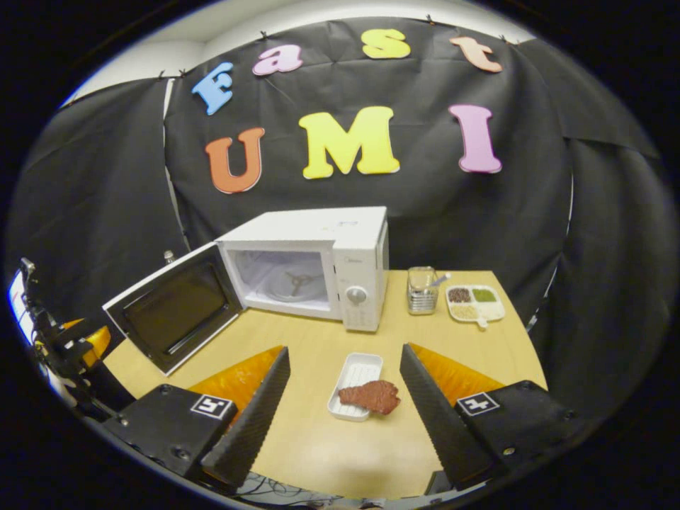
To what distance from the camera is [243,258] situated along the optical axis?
23.59 inches

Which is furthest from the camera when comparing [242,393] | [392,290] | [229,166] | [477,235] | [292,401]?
[229,166]

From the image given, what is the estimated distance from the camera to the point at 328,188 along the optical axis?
2.772 ft

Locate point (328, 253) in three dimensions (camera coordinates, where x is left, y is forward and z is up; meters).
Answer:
(0.023, 0.455, 0.002)

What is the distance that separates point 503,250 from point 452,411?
90.3 cm

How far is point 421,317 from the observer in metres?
0.52

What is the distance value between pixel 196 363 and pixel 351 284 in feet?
1.42

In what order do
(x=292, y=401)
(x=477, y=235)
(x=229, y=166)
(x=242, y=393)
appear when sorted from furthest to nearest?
(x=229, y=166) → (x=477, y=235) → (x=292, y=401) → (x=242, y=393)

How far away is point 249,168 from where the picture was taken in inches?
33.15

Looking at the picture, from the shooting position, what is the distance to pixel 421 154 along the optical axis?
70.3 centimetres

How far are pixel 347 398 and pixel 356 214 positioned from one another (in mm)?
521

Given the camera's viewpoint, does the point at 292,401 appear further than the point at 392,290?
No

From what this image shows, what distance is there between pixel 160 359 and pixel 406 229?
2.917ft

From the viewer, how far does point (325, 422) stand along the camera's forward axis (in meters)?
0.28

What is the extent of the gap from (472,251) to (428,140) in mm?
498

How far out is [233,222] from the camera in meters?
0.95

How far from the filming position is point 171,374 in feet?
1.17

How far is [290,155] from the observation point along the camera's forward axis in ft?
2.62

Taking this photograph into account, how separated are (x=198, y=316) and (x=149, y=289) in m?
0.16

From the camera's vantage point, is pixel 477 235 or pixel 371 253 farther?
pixel 477 235

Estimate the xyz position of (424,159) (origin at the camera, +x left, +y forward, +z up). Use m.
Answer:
(-0.301, 0.705, 0.389)

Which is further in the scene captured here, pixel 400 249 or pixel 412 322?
pixel 400 249

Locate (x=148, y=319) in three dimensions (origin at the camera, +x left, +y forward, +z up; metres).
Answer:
(0.406, 0.334, -0.152)
